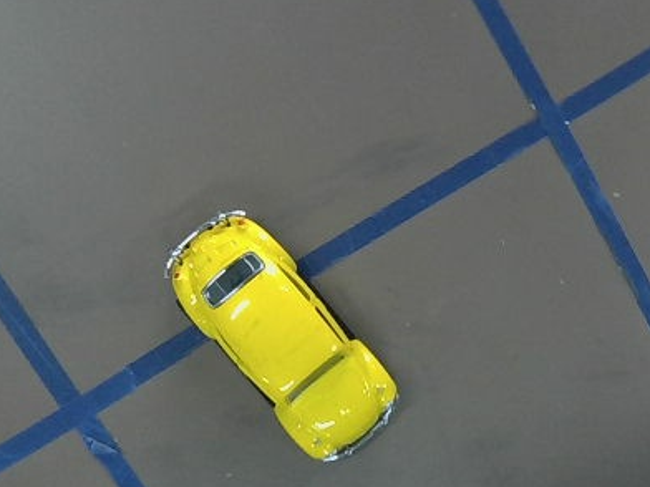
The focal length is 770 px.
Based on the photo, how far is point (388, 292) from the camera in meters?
0.34

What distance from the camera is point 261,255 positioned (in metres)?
0.30

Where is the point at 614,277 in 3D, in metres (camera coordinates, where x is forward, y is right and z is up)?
(0.345, 0.132, -0.015)

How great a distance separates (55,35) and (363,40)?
0.12m

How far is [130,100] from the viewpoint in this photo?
319 millimetres

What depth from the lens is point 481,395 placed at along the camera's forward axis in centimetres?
34.0

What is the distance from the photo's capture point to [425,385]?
0.34 metres

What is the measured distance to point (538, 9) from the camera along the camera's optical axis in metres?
0.34

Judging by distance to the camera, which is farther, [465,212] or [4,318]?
[465,212]

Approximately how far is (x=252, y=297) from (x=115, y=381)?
75mm

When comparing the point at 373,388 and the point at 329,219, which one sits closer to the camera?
the point at 373,388

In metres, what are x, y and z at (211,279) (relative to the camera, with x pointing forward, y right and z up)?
(0.300, -0.044, -0.014)

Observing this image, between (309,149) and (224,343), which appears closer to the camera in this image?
(224,343)

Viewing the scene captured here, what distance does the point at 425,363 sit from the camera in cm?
33.7

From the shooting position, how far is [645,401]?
0.35m

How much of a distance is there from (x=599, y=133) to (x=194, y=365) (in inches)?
8.09

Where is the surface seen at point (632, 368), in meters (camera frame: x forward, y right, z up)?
(0.348, 0.142, -0.058)

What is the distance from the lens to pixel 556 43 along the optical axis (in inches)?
13.35

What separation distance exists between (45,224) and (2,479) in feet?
0.35

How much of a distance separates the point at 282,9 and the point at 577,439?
231mm

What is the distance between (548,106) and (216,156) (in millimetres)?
146
